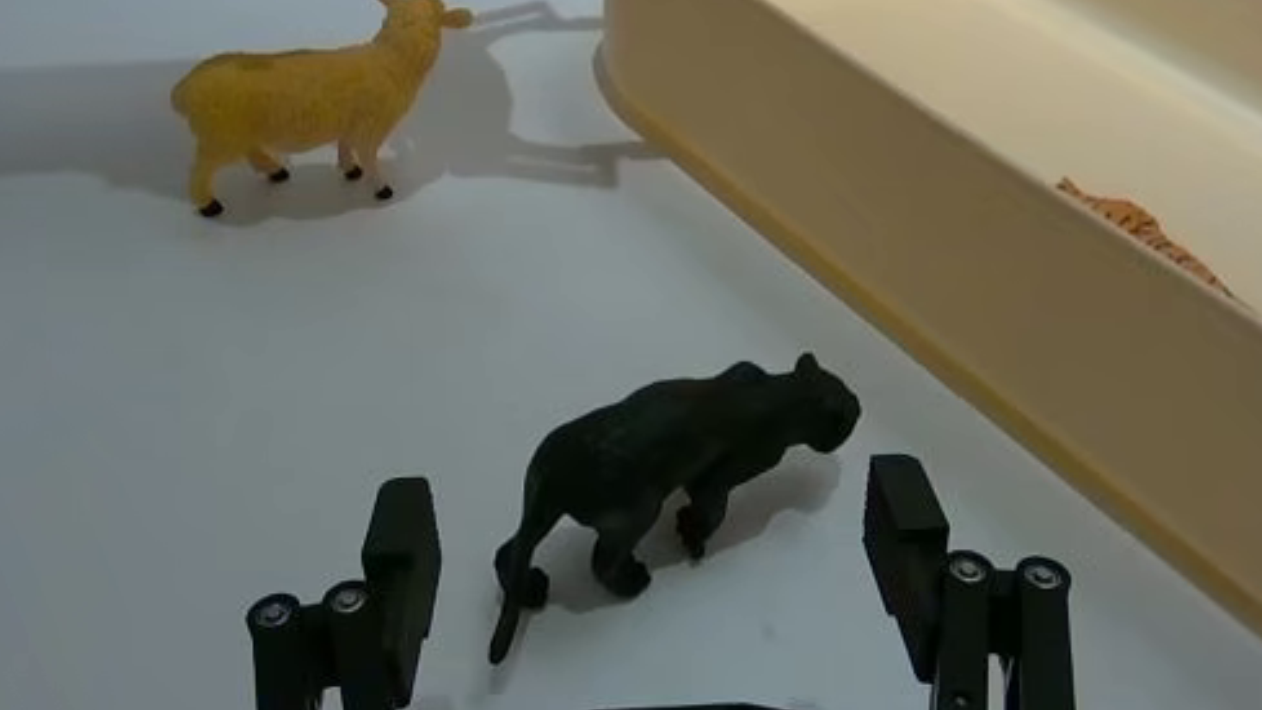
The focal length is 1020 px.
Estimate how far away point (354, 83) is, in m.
0.301
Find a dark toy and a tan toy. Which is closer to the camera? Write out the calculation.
Dark toy: pixel (700, 435), depth: about 22.4 cm
Tan toy: pixel (254, 107), depth: about 29.4 cm
Depths: 22.4 < 29.4
Answer: dark toy
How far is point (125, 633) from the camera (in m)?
0.226
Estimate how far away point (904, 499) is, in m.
0.167
